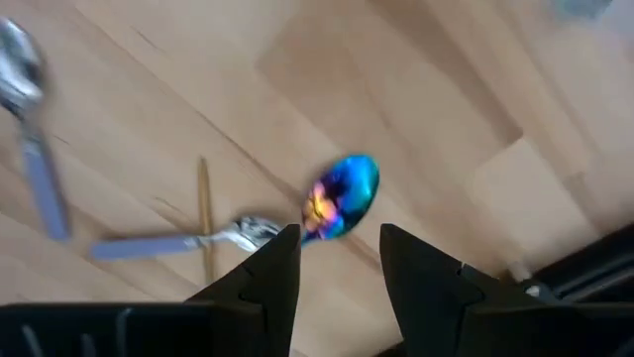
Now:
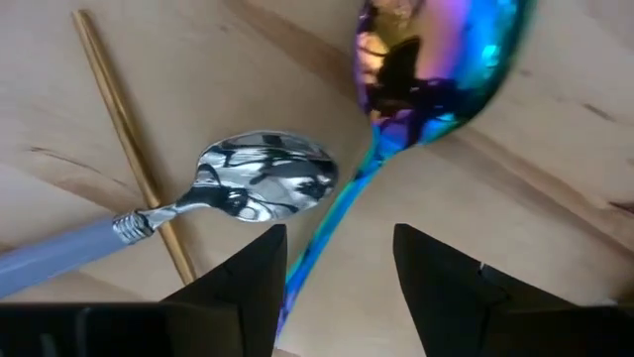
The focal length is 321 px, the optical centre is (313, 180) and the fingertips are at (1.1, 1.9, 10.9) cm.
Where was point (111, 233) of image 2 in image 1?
[181, 244]
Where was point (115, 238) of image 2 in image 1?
[182, 246]
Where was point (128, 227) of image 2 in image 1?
[190, 243]
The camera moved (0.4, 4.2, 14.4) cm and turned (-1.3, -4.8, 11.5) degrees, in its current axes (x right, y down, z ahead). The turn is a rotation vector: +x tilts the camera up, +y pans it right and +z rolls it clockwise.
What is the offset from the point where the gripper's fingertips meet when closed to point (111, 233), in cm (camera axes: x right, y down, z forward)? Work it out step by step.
Same point in image 1: (181, 244)
Lens distortion: small
Without the rotation = (181, 244) rotated by (1.3, 4.8, -11.5) degrees = (226, 256)
Parallax in x = 226 - 111 = 115 px
Pixels from centre = 226 - 313 = -87 px
Depth = (focal length * move right - pixels from centre * move ahead) / parallax = (321 * 0.4 - (-87) * 14.4) / 115 = (128.4 - (-1252.8)) / 115 = 1381.2 / 115 = 12.0 cm
Right of the camera = (x - centre x) * depth / focal length = (111 - 313) * 12.0 / 321 = -7.6 cm
Down from the camera = (y - centre y) * depth / focal length = (233 - 180) * 12.0 / 321 = 2.0 cm
From the fingertips = (right, down, depth) - fingertips = (-7.6, 2.0, 12.0) - (1.1, 1.9, 10.9) = (-8.7, 0.1, 1.1) cm
Would the fingertips close on that exact spot? no
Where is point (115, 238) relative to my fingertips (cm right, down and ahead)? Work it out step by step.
Same point in image 1: (182, 246)
Lens distortion: small
Without the rotation = (182, 246) rotated by (1.3, 4.8, -11.5) degrees = (227, 258)
Parallax in x = 227 - 115 = 112 px
Pixels from centre = 227 - 313 = -86 px
Depth = (focal length * move right - pixels from centre * move ahead) / parallax = (321 * 0.4 - (-86) * 14.4) / 112 = (128.4 - (-1238.4)) / 112 = 1366.8 / 112 = 12.2 cm
Right of the camera = (x - centre x) * depth / focal length = (115 - 313) * 12.2 / 321 = -7.5 cm
Down from the camera = (y - centre y) * depth / focal length = (238 - 180) * 12.2 / 321 = 2.2 cm
From the fingertips = (right, down, depth) - fingertips = (-7.5, 2.2, 12.2) - (1.1, 1.9, 10.9) = (-8.6, 0.3, 1.3) cm
Would the fingertips close on that exact spot? no
